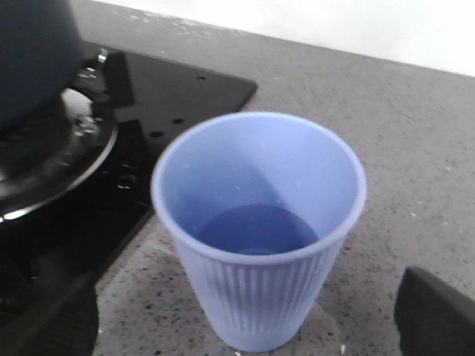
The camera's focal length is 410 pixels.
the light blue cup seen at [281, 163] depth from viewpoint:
20.3 centimeters
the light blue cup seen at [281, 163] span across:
7.6 centimeters
